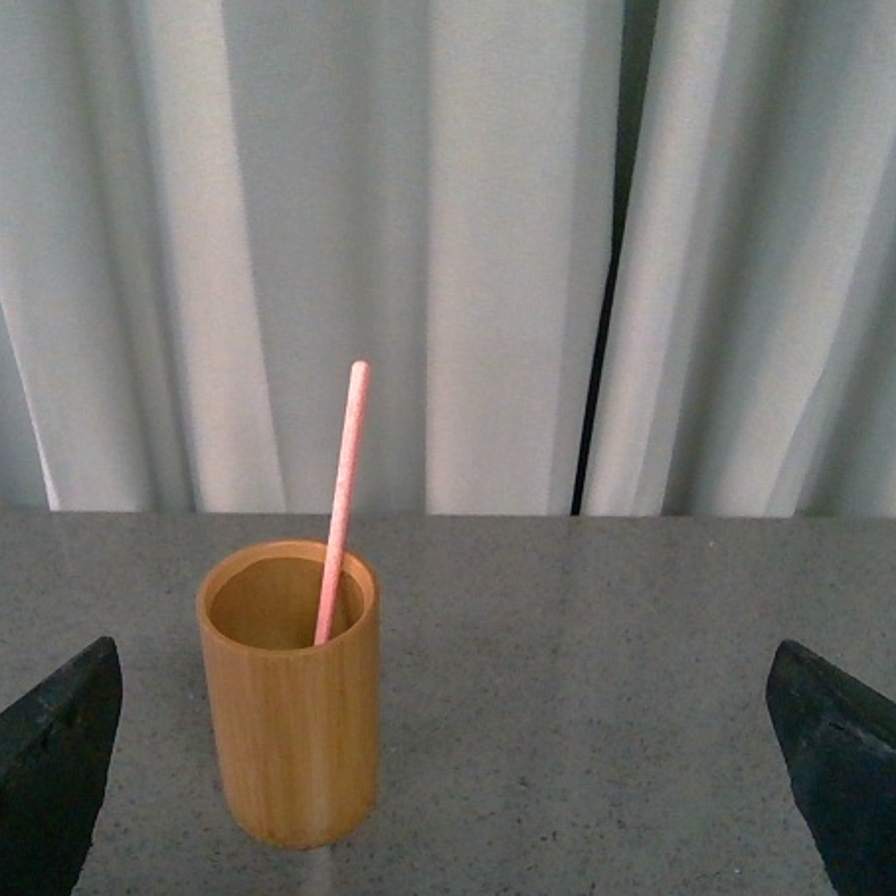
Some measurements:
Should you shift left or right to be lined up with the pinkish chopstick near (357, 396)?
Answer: left
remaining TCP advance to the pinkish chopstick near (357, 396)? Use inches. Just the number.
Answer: 10.1
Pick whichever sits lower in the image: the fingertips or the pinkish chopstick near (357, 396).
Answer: the fingertips
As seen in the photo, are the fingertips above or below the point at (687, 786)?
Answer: above
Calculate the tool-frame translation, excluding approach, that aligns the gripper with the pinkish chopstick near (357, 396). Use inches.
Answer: 0.5 to the left / 3.0 down
